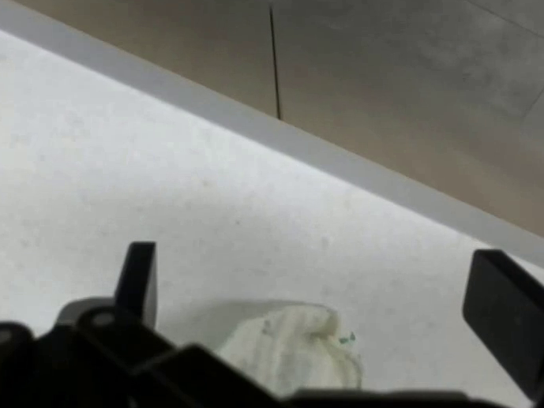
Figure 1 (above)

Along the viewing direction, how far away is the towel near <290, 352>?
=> roughly 26.9 cm
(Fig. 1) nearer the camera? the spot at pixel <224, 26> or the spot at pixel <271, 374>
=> the spot at pixel <271, 374>
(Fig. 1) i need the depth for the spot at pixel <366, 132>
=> roughly 40.1 cm
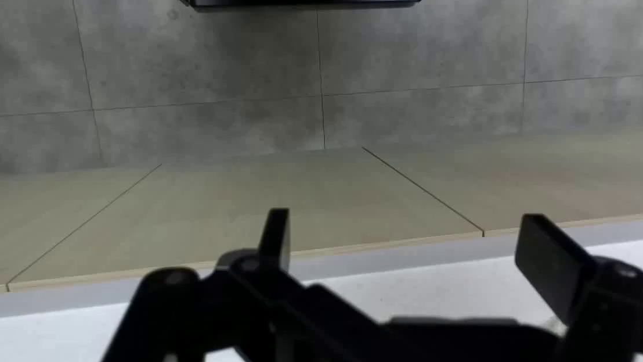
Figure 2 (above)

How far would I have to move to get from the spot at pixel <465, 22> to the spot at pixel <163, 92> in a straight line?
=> roughly 88.3 cm
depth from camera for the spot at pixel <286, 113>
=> roughly 122.4 cm
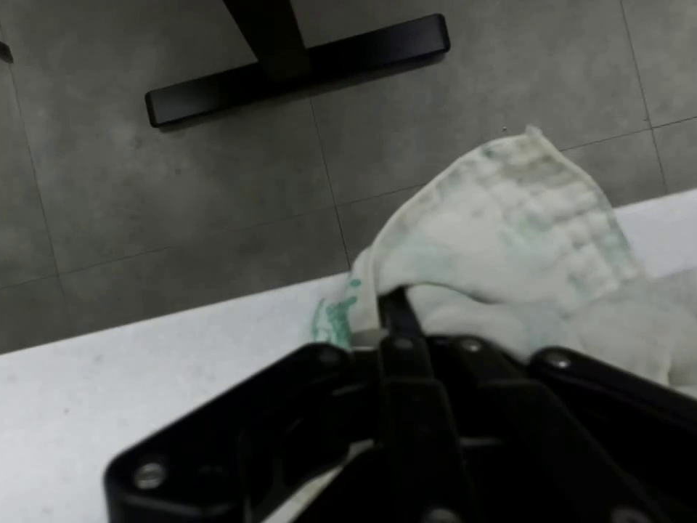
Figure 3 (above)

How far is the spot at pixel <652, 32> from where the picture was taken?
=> roughly 107.8 cm
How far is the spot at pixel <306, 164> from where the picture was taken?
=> roughly 110.4 cm
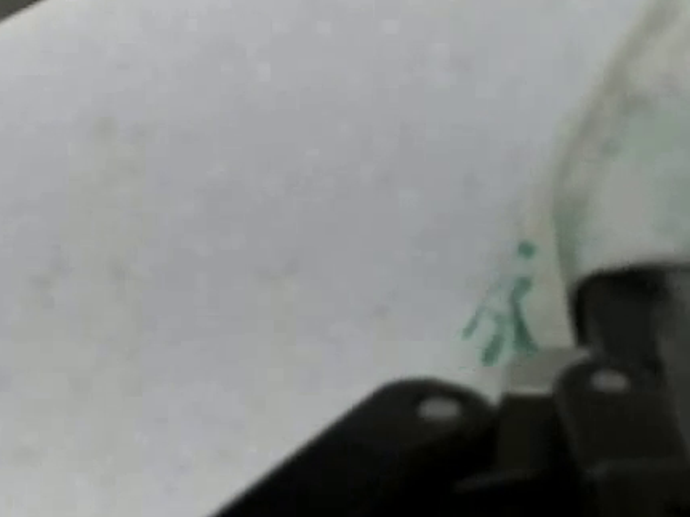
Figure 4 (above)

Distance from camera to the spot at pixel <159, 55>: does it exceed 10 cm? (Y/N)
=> Y
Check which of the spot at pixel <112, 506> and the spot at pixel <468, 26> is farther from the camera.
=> the spot at pixel <112, 506>
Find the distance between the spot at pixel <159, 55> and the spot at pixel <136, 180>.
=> roughly 2.0 cm
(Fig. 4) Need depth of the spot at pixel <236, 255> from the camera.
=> roughly 18.7 cm
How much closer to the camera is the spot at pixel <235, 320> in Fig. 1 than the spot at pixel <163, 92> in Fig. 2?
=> 90.2 cm
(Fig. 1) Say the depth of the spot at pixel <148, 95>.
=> roughly 22.2 cm
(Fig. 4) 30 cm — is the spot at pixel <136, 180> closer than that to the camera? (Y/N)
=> Y
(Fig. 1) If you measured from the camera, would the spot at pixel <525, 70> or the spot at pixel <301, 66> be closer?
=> the spot at pixel <301, 66>
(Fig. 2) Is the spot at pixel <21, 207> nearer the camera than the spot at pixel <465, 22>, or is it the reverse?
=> the spot at pixel <21, 207>
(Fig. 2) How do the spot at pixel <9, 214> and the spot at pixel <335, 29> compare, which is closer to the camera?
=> the spot at pixel <9, 214>
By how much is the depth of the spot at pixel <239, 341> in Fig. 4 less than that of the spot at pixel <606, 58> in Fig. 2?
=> 112.6 cm
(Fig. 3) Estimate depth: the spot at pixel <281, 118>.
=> roughly 110.6 cm
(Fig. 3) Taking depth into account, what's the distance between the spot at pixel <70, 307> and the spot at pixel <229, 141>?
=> roughly 50.1 cm
